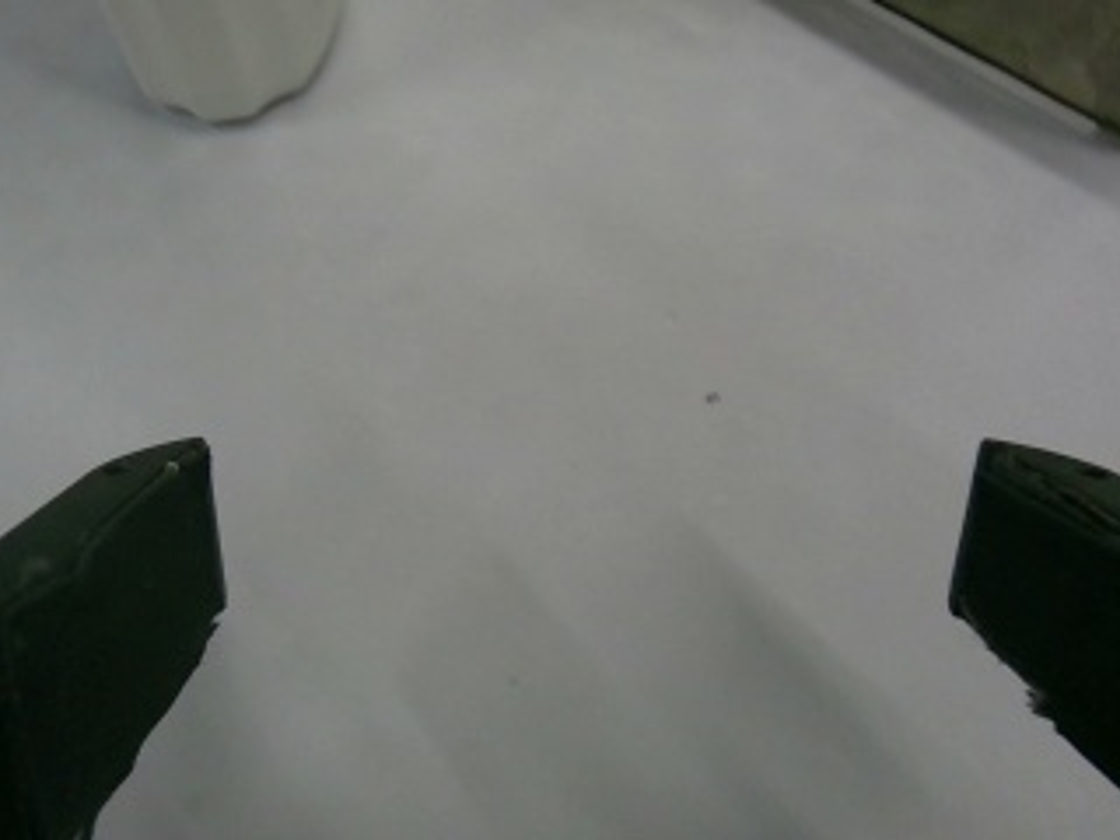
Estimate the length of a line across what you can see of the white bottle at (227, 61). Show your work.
Real span: about 4.4 cm
Opposite edges: (127, 61), (320, 61)
Apparent span = 320 - 127 = 193 px
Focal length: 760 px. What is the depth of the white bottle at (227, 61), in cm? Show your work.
Distance from the camera = focal length * real span / apparent span = 760 * 4.4 / 193 = 17.3 cm
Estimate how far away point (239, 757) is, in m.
0.12
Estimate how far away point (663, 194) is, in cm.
17.3
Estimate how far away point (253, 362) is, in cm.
15.2
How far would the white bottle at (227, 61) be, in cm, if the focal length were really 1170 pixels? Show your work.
Distance from the camera = focal length * real span / apparent span = 1170 * 4.4 / 193 = 26.7 cm
